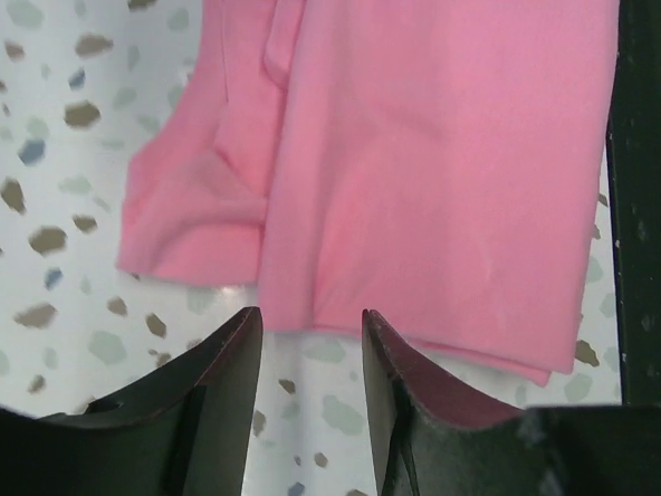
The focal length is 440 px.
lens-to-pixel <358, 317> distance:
8.5 inches
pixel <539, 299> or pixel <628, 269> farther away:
pixel <628, 269>
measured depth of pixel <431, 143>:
8.7 inches
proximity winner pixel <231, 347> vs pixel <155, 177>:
pixel <231, 347>
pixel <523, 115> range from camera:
8.6 inches
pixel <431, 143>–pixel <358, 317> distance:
3.8 inches
